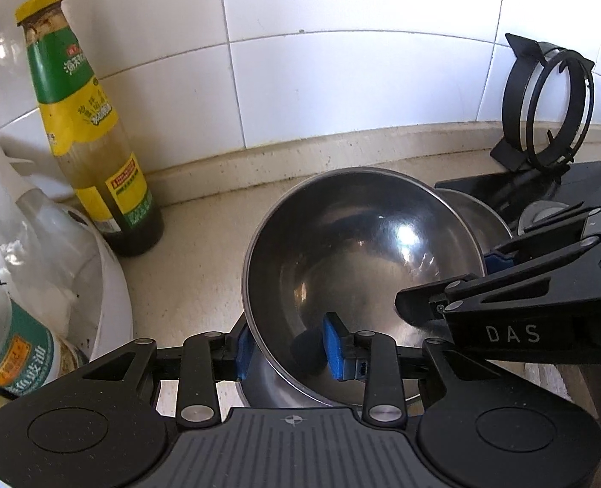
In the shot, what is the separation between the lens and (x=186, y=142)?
1.039 feet

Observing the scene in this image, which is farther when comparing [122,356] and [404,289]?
[404,289]

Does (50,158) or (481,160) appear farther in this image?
(481,160)

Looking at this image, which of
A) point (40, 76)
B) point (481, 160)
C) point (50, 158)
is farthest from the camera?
point (481, 160)

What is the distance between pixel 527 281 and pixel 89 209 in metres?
0.313

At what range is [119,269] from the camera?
261 millimetres

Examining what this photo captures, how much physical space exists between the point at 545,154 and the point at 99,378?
590 millimetres

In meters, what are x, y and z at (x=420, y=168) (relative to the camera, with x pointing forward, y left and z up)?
(0.383, -0.153, 0.095)

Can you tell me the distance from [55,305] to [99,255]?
6.2 centimetres

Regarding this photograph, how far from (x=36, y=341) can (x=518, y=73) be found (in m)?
0.547

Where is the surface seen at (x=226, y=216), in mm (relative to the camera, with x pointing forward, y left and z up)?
(337, 79, 29)

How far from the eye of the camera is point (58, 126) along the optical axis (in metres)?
0.178

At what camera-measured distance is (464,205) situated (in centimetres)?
26.4

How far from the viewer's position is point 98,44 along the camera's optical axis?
0.204 m

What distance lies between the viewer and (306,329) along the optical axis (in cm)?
15.4

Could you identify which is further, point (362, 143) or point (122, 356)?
point (362, 143)

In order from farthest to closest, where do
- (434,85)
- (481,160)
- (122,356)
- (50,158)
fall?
(481,160)
(434,85)
(50,158)
(122,356)

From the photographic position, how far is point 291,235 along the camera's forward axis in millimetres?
158

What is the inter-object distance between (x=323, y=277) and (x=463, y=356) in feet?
0.301

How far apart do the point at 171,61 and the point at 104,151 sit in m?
0.106

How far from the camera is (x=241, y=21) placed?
0.236 metres

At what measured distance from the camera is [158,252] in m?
0.309

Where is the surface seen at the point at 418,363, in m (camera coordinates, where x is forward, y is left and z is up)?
(0.092, -0.038, -0.038)
